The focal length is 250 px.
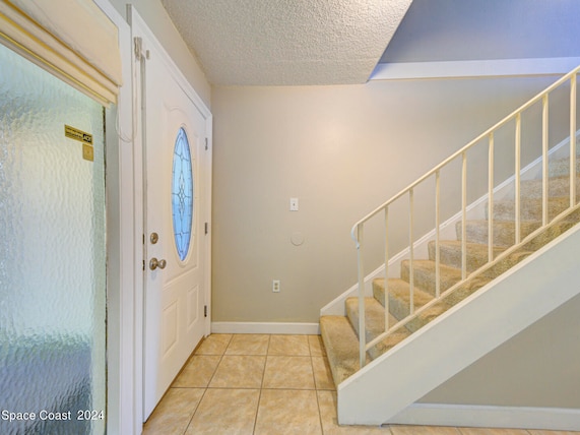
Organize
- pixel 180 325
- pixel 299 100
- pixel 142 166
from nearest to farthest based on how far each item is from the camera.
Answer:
pixel 142 166 → pixel 180 325 → pixel 299 100

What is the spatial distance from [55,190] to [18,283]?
329 mm

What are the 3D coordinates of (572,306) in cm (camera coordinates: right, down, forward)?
(150, 47, 138)

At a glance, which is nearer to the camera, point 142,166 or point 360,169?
point 142,166

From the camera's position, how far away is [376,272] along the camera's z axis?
2322 mm

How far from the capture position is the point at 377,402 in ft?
4.33

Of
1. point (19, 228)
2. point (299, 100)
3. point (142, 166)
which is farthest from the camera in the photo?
point (299, 100)

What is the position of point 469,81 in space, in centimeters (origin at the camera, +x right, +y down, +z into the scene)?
(161, -122, 231)

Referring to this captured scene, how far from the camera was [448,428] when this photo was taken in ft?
4.50

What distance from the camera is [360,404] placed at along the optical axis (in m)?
1.33

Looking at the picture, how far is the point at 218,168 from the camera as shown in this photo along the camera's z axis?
7.61 ft

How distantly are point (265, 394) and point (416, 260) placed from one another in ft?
5.30

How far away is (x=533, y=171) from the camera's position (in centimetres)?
232

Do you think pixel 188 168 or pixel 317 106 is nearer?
pixel 188 168

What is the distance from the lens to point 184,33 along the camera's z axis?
64.4 inches

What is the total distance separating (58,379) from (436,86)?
124 inches

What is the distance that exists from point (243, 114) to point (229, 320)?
75.6 inches

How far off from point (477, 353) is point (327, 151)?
5.76 feet

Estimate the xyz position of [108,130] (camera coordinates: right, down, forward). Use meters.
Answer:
(-0.78, -0.37, 1.07)

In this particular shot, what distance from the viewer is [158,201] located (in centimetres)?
138

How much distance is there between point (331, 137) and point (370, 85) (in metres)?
0.58

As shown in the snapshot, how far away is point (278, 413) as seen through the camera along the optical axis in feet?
4.65

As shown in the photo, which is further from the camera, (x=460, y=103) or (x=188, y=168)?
(x=460, y=103)
